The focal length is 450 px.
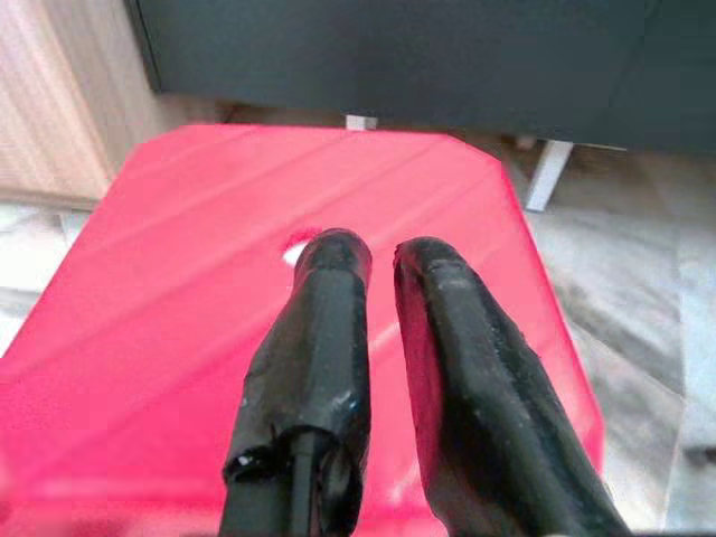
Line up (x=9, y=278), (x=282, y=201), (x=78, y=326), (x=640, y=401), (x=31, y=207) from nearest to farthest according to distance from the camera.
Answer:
(x=78, y=326) < (x=282, y=201) < (x=640, y=401) < (x=9, y=278) < (x=31, y=207)

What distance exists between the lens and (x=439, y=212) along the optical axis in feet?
0.900

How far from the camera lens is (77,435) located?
0.175 m

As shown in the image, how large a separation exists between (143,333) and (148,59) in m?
0.690

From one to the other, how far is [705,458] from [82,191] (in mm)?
1017

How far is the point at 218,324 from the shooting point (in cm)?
21.3

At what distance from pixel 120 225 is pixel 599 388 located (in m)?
0.668

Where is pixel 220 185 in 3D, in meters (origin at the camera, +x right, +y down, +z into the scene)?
(-0.086, -0.050, 0.287)

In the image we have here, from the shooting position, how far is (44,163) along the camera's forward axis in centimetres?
72.8

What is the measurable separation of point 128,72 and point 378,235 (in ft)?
2.178

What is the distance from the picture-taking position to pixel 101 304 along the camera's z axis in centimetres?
22.1

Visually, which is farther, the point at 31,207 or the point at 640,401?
the point at 31,207

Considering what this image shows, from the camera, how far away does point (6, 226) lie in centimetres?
84.7

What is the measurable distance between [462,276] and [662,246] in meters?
0.995

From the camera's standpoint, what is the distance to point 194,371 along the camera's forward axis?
19.5 cm

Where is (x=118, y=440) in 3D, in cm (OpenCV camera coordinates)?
(-9.2, 6.9, 17.4)

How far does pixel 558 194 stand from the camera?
97.4 centimetres

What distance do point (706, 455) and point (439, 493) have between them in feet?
2.371

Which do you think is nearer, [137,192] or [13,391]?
[13,391]

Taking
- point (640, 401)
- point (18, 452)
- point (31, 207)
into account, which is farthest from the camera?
point (31, 207)

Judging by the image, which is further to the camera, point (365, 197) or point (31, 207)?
point (31, 207)

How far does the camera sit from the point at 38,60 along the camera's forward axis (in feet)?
1.947

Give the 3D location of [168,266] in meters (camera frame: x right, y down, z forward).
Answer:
(-0.100, 0.002, 0.238)
